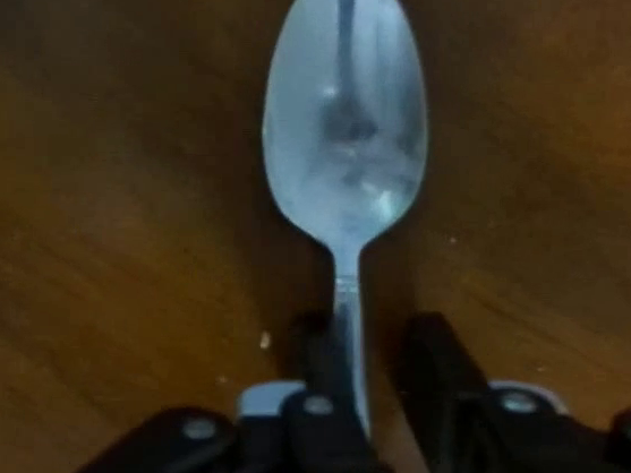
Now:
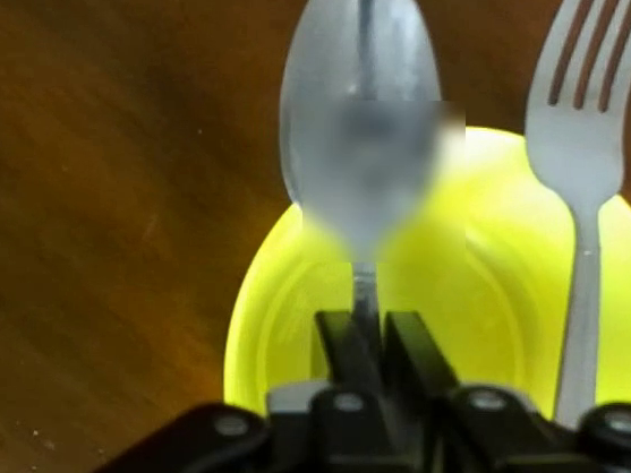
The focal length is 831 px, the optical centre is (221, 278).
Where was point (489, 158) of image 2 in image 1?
out of view
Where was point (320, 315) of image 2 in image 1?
moved
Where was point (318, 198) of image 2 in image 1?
moved
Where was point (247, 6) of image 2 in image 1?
out of view
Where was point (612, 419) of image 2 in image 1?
on the gripper
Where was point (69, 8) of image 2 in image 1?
out of view
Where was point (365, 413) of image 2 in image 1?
on the gripper
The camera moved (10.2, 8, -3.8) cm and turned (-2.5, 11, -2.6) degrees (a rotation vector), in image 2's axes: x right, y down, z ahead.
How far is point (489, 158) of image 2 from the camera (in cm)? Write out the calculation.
Match in image 1: out of view, so can't triangulate
Estimated depth ≈ 20.4 cm
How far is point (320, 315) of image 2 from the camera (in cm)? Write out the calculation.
Match in image 1: it moved, so can't triangulate
Estimated depth ≈ 16.9 cm
